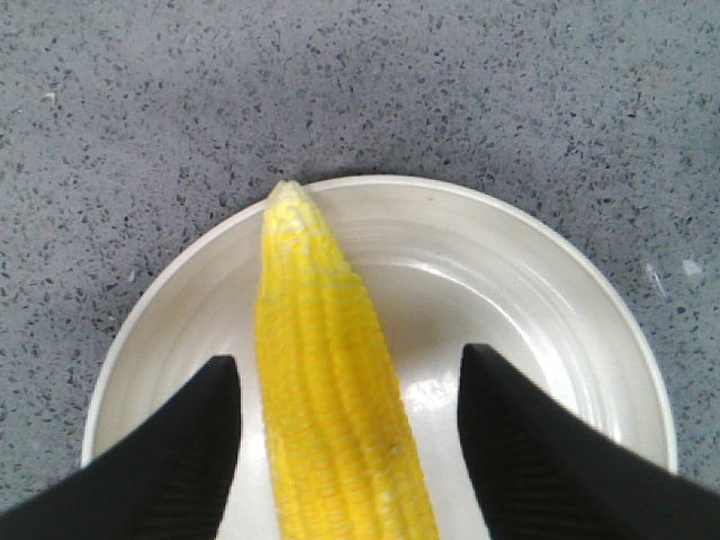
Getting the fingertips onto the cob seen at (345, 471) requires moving 0.1 cm left, 3.8 cm down and 1.4 cm forward.
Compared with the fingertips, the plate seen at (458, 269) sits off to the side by 4.2 cm right.
